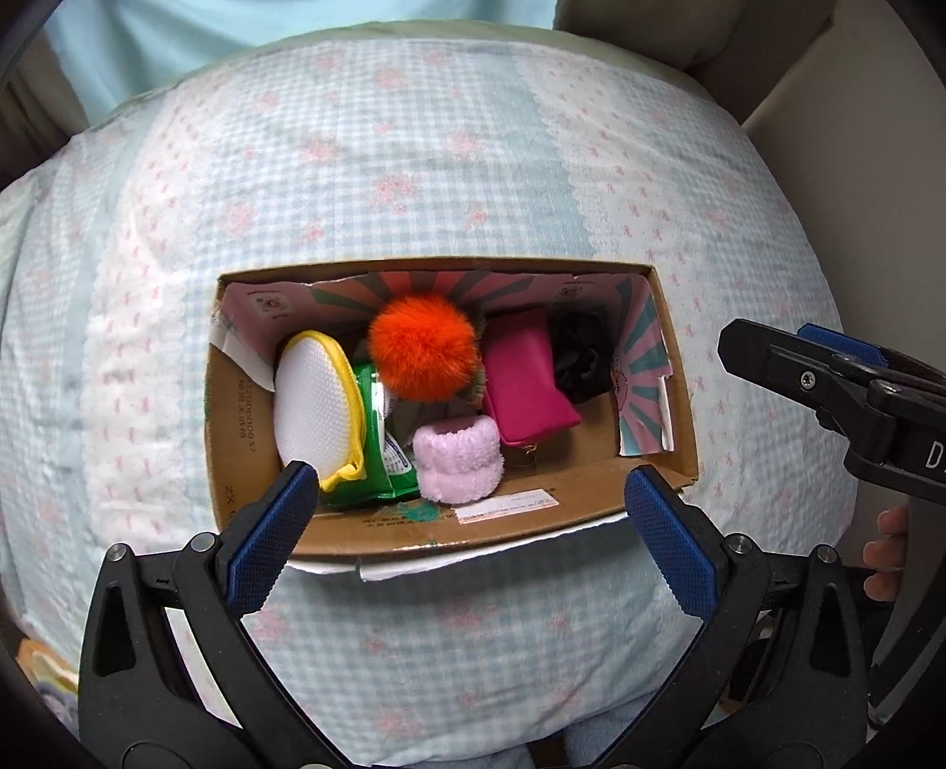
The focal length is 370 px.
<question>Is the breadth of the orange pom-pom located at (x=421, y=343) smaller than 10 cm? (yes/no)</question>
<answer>yes</answer>
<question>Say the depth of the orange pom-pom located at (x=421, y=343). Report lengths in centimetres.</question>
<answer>around 22.0 cm</answer>
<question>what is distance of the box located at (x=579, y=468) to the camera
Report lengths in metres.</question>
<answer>around 0.283 m</answer>
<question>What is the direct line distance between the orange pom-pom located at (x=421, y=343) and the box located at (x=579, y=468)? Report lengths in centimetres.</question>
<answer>around 16.7 cm</answer>
